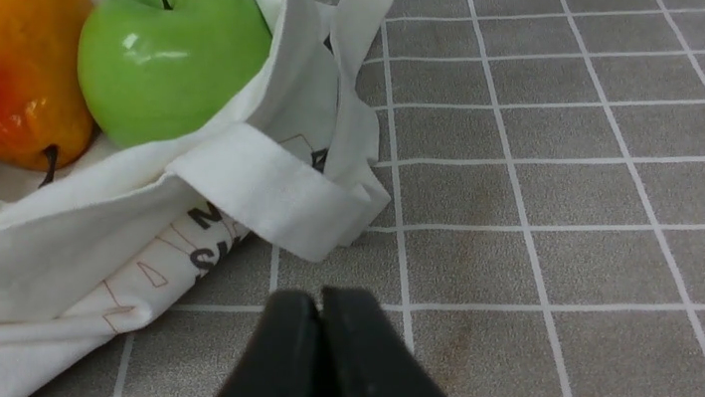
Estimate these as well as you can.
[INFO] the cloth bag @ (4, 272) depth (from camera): 0.28 metres
